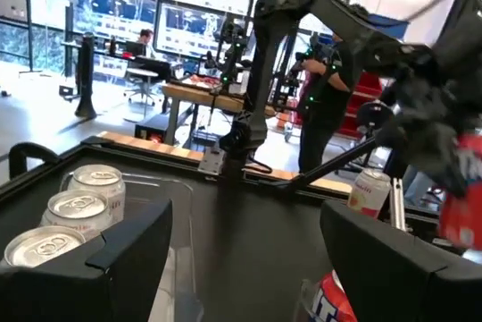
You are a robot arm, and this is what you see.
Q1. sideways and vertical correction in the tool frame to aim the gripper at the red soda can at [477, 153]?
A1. Right: 285 millimeters, down: 46 millimeters

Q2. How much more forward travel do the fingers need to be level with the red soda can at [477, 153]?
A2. ~220 millimeters

